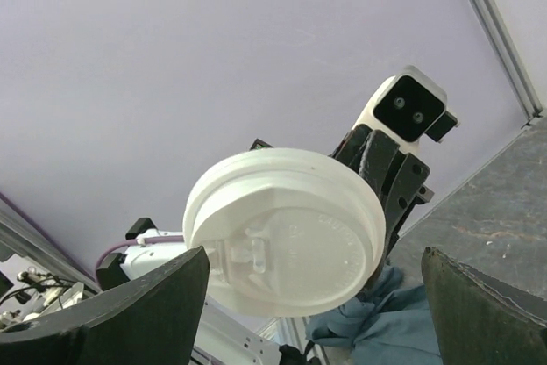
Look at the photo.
the round white plastic sip lid at (285, 215) measured width: 87 mm.
